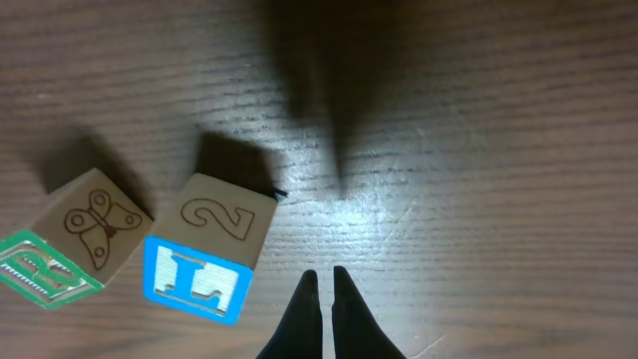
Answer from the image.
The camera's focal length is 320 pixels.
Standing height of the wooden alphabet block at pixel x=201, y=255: 3.1 cm.
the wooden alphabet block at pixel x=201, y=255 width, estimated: 2.9 cm.
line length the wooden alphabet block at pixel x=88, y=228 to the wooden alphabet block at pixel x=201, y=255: 4.3 cm.
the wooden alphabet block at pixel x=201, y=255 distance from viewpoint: 8.5 cm.
